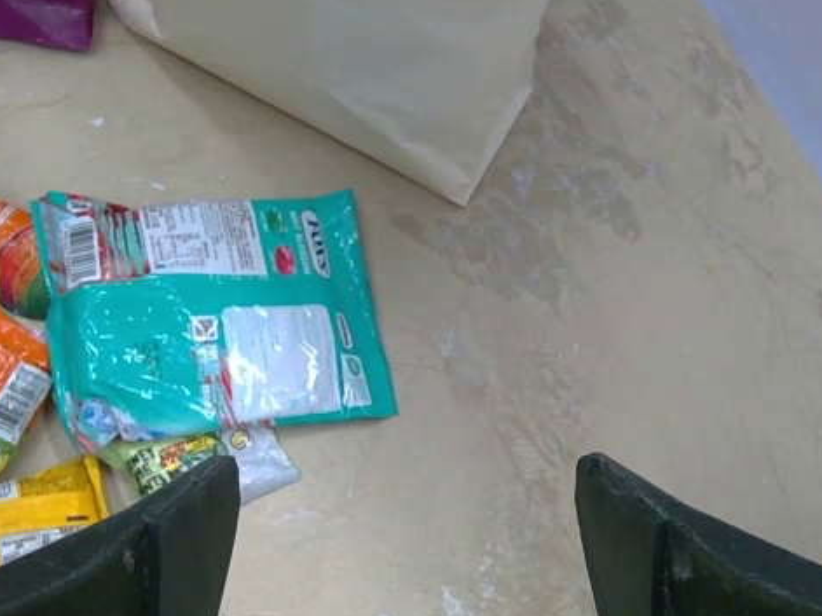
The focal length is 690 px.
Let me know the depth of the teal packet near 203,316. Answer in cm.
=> 34.2
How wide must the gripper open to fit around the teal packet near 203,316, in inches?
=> 6.6
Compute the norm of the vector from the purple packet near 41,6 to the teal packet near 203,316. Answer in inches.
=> 8.5
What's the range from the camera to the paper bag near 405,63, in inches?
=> 13.8
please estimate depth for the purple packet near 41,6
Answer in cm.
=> 38.6
